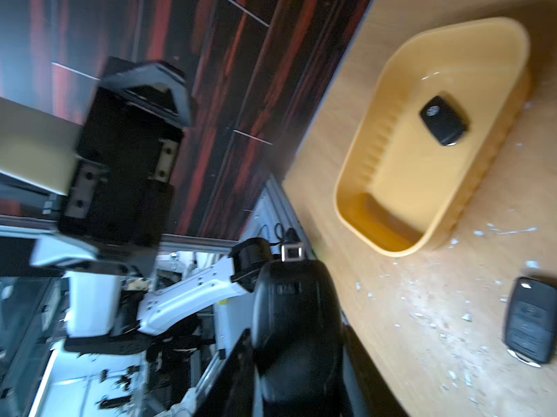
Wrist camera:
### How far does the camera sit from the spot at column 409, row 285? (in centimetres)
Roughly 30.3 centimetres

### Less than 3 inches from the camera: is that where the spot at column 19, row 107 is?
No

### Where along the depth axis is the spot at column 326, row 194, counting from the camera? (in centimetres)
Roughly 48.5 centimetres

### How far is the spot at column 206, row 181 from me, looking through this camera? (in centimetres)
Roughly 67.7 centimetres

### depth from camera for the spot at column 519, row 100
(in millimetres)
Roughly 215 millimetres

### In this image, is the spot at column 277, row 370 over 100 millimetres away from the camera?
No

